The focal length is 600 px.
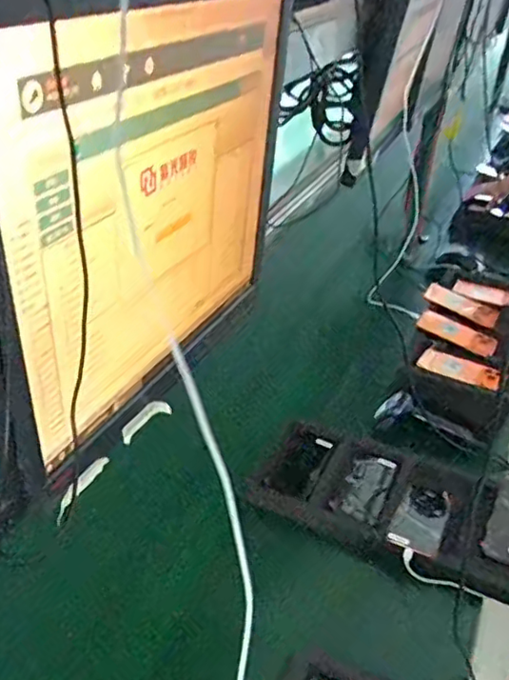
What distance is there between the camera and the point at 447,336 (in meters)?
1.292

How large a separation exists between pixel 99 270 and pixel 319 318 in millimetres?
875

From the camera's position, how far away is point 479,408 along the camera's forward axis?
1.161 metres

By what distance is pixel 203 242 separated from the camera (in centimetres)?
53.6

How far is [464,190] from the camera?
2.135 meters

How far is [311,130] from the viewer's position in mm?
1031

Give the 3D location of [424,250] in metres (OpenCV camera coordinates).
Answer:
(0.537, -0.274, 1.970)

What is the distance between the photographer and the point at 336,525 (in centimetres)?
91.2

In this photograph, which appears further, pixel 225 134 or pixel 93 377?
pixel 225 134

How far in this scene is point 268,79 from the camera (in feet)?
1.807

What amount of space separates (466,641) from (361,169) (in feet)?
2.444

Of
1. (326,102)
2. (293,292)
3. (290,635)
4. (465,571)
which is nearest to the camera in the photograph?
(290,635)

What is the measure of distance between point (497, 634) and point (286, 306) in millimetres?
1058

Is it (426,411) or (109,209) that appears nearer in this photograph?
(109,209)

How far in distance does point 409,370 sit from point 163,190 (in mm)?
826

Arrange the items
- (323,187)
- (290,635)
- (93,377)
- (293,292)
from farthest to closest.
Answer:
(293,292) → (323,187) → (290,635) → (93,377)

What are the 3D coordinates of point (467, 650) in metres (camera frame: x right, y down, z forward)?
(0.282, 0.410, 0.766)

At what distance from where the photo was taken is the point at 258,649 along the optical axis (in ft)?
1.960

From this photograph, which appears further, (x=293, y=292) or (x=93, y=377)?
(x=293, y=292)

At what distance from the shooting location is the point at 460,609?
811 mm

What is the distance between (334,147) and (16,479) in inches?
32.57

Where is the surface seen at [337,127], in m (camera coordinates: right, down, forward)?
(0.131, -0.339, 1.018)

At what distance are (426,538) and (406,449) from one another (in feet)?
0.654
